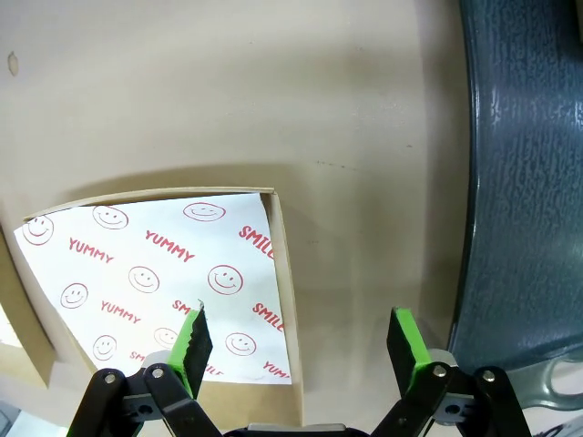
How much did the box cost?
Can't tell from the photo.
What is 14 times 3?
14 times 3 is 42.
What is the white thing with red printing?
It is a sheet of paper lining a box.
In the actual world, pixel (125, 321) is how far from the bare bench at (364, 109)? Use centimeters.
Approx. 17.2 cm.
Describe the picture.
A black and green gripper hangs over a pale surface with a cardboard box lined with printed paper on the left and a dark, glossy object on the right.
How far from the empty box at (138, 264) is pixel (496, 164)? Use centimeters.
Approx. 17.8 cm.
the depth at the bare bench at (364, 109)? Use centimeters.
Approx. 12.6 cm.
